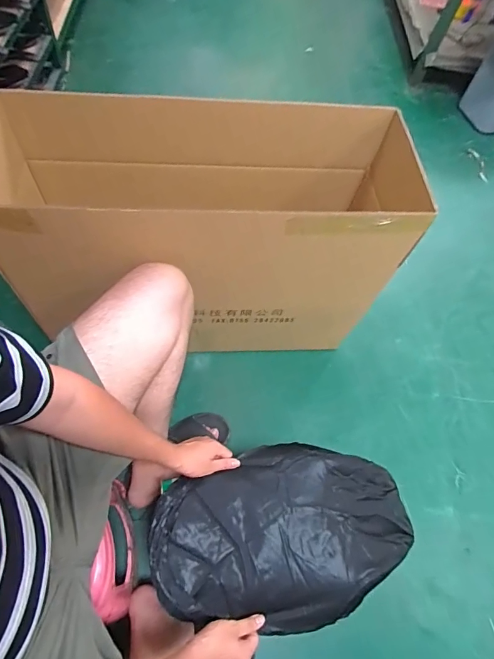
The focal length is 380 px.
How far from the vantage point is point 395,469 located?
0.98 m

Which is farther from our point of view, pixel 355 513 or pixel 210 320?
pixel 210 320

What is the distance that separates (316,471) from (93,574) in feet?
1.40

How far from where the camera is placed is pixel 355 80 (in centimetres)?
189.3

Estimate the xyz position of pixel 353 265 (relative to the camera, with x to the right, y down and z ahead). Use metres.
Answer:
(0.217, -0.129, 0.803)

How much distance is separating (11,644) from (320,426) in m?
0.81

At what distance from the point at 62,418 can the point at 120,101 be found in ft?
2.03

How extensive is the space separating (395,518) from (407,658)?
0.44 meters

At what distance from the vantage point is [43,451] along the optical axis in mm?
535

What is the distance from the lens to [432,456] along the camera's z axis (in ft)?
3.36

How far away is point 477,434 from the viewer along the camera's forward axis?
1.08 metres

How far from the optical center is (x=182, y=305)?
69.1 centimetres

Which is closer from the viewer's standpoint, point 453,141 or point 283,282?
point 283,282

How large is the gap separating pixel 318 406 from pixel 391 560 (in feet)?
1.51

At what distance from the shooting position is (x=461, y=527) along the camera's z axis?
3.118ft

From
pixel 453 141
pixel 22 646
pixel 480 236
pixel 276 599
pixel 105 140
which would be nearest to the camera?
pixel 22 646

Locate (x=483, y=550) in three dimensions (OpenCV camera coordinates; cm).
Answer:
(57.8, 54.2, 94.5)

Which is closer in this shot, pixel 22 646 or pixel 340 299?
pixel 22 646

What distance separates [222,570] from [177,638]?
17.9 cm

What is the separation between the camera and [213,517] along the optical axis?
679 mm

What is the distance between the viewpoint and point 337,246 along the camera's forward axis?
29.27 inches

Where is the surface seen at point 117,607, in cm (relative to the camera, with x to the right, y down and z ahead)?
(-23.7, 50.8, 67.1)

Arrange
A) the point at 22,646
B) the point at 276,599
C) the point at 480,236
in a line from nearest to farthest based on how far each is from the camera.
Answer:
the point at 22,646, the point at 276,599, the point at 480,236
